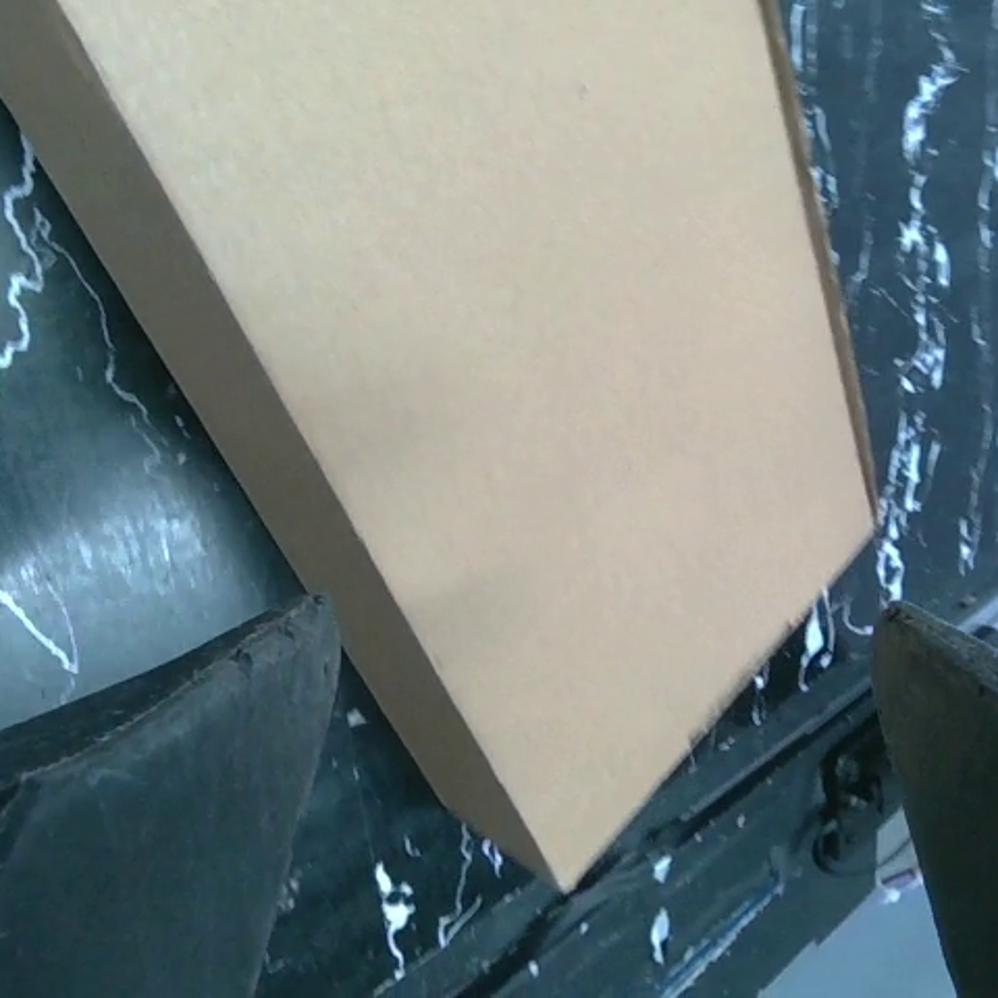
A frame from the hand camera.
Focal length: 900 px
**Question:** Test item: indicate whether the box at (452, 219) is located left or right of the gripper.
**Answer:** Left, judging by the image.

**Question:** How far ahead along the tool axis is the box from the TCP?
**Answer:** It's 0.093 m.

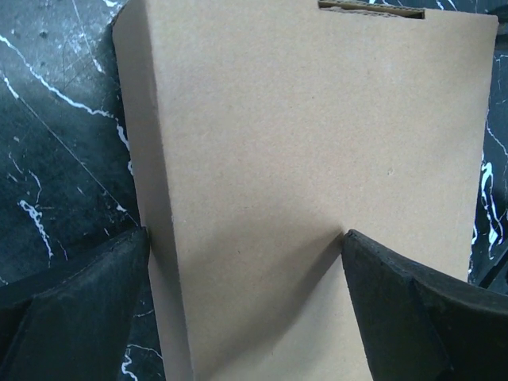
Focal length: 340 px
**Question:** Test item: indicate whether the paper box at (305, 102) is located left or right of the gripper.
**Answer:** Right, judging by the image.

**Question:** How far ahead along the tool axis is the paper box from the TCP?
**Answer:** It's 0.023 m.

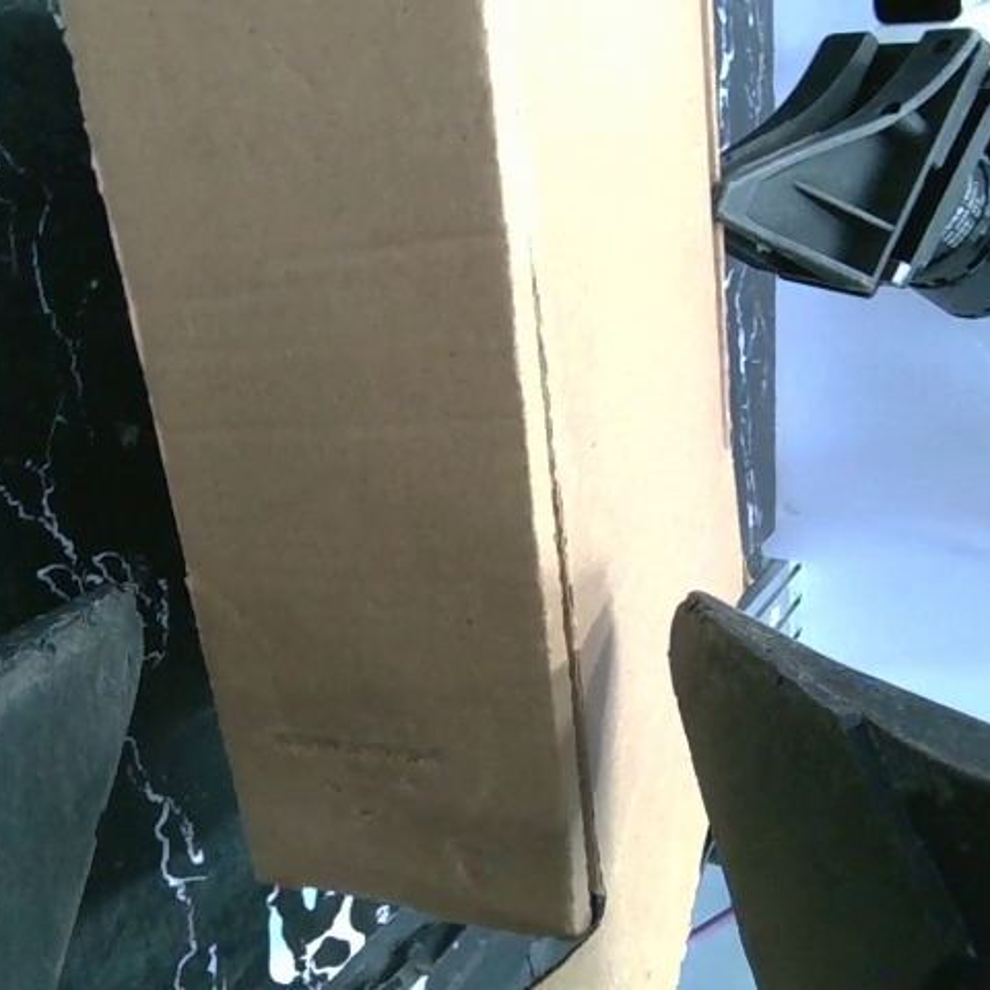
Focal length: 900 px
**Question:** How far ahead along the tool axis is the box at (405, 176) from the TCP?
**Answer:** It's 0.020 m.

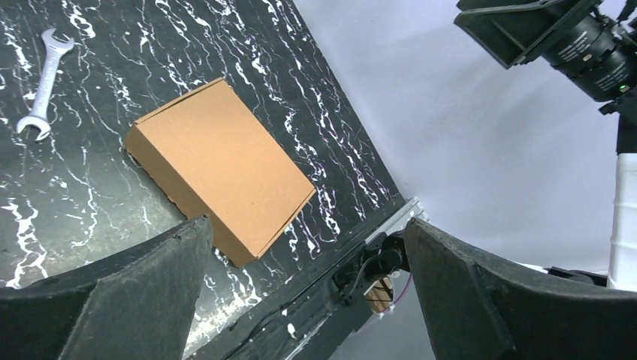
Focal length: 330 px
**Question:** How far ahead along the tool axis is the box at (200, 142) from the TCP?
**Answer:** It's 0.279 m.

